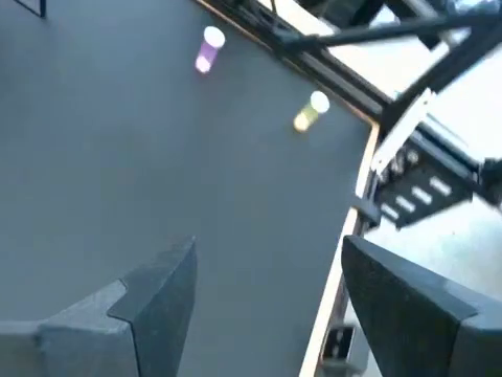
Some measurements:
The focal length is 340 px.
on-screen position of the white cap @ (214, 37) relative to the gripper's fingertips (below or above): above
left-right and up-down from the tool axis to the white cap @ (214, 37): 4.3 cm left / 9.8 cm up
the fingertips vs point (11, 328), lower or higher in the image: higher
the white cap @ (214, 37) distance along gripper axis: 42.2 cm
